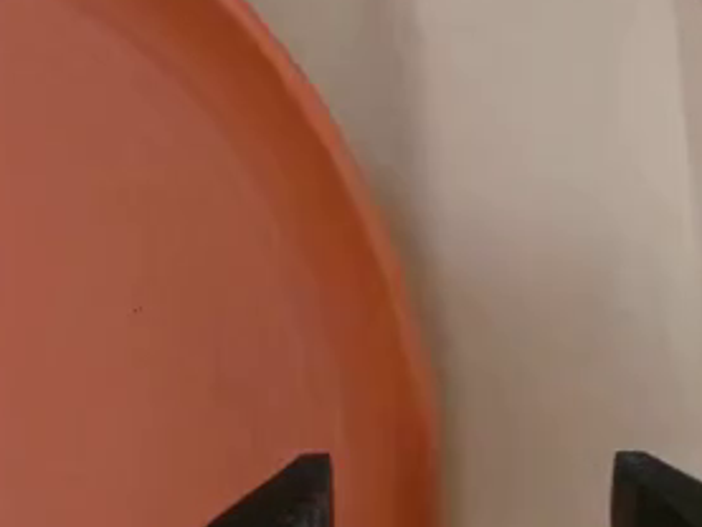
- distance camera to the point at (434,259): 13.2cm
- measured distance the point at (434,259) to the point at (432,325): 1.1cm
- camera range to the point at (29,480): 13.0cm
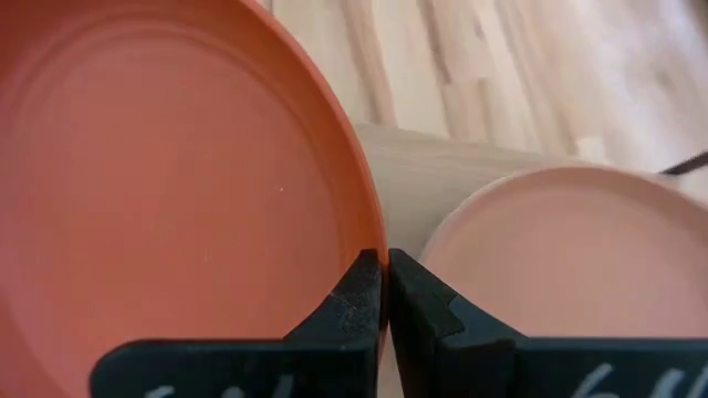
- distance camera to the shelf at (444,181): 24.0cm
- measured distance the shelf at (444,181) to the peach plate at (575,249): 8.8cm
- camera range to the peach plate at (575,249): 21.3cm
